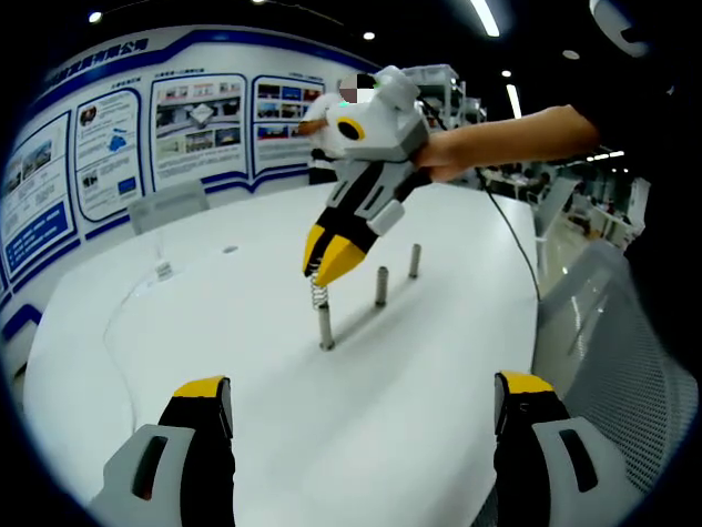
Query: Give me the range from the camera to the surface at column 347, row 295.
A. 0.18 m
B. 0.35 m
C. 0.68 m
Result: B
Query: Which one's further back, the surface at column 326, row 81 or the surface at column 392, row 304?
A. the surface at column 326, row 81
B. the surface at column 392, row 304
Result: A
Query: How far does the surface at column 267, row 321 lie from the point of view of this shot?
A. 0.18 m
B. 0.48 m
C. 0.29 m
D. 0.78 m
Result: C
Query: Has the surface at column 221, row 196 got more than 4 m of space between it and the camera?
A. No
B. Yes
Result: A
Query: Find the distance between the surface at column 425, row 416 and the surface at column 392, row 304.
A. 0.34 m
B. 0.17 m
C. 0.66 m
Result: B
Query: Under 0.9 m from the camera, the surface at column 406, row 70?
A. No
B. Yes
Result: A
